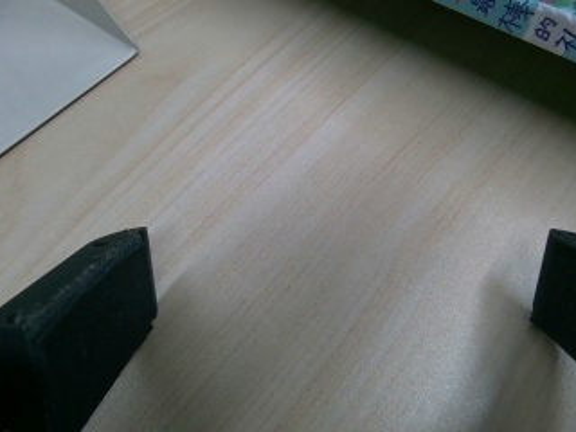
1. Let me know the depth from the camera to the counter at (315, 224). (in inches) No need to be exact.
About 4in.
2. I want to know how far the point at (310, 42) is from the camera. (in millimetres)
It's about 138mm away.
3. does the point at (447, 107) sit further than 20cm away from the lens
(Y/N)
N
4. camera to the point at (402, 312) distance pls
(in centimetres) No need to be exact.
Roughly 9cm.
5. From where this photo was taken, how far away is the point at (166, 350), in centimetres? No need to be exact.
About 9cm.
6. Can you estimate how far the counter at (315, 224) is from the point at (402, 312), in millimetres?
Around 32mm, point to point.
